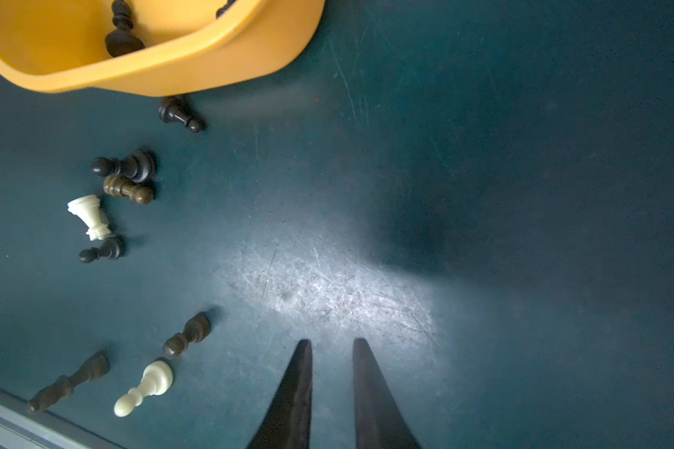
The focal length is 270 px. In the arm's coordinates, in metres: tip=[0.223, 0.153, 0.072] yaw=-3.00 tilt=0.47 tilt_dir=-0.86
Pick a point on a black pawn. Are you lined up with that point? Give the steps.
Black pawn: at (173, 112)
Spot straight below the gripper: (324, 358)
Offset right in the image: about -0.110 m
Offset up in the image: about 0.098 m
Image right, in the arm's axes = (cos(yaw), sin(yaw)) = (cos(-3.00), sin(-3.00)) = (-0.990, -0.141)
Image up, in the arm's axes = (-sin(yaw), cos(yaw)) = (0.141, -0.990)
Move = offset right * image right + offset up * image up = -0.110 * (-0.990, -0.141) + 0.098 * (0.141, -0.990) = (0.123, -0.082) m
Target = tip + move = (0.223, 0.153) + (0.123, -0.082) = (0.346, 0.071) m
Distance to move = sqrt(0.123^2 + (-0.082)^2) = 0.148 m
Lined up (within 0.02 m)? 0.148 >= 0.02, so no
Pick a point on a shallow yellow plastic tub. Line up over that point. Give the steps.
Shallow yellow plastic tub: at (36, 13)
Spot straight below the gripper: (324, 358)
Offset right in the image: about -0.157 m
Offset up in the image: about 0.138 m
Image right, in the arm's axes = (cos(yaw), sin(yaw)) = (cos(-3.00), sin(-3.00)) = (-0.990, -0.141)
Image up, in the arm's axes = (-sin(yaw), cos(yaw)) = (0.141, -0.990)
Move = offset right * image right + offset up * image up = -0.157 * (-0.990, -0.141) + 0.138 * (0.141, -0.990) = (0.175, -0.114) m
Target = tip + move = (0.223, 0.153) + (0.175, -0.114) = (0.398, 0.039) m
Distance to move = sqrt(0.175^2 + (-0.114)^2) = 0.209 m
Already lined up (within 0.02 m)? 0.209 >= 0.02, so no
